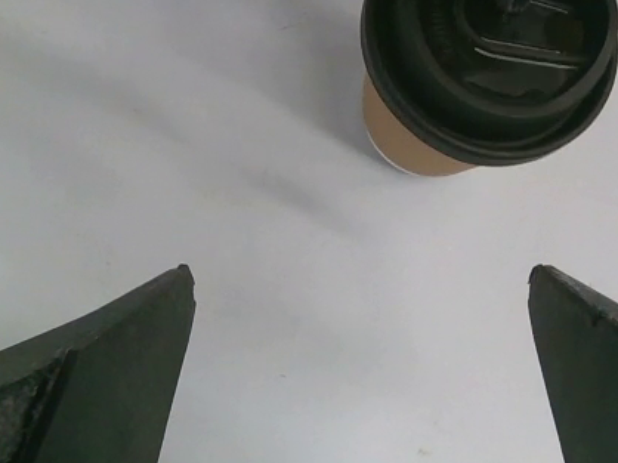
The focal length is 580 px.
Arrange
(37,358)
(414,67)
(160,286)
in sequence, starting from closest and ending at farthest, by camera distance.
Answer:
1. (37,358)
2. (160,286)
3. (414,67)

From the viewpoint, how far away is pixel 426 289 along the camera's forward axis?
0.921ft

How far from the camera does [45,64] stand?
0.276m

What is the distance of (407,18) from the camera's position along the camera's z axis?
17.7 cm

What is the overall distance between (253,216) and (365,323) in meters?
0.074

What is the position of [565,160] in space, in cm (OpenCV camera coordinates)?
(13.1, -3.6, 28.3)

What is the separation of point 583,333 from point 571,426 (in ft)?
0.074

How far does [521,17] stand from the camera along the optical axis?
0.177 meters

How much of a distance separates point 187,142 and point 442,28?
14.3cm

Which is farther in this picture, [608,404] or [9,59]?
[9,59]

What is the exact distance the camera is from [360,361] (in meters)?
0.280

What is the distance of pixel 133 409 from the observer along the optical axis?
11.7 centimetres

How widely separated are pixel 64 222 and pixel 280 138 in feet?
0.348

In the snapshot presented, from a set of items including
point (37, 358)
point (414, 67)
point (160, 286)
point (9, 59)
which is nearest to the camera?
point (37, 358)

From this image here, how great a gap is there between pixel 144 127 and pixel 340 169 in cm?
9.4

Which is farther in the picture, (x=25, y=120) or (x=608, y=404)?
(x=25, y=120)

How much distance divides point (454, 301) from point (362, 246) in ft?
0.174

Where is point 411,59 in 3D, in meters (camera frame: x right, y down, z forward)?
(0.032, -0.054, 0.178)

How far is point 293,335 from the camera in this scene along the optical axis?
279 millimetres

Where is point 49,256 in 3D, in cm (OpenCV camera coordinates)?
(-11.8, 1.1, 27.6)

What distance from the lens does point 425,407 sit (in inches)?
11.05

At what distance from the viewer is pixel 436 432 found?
0.921 feet
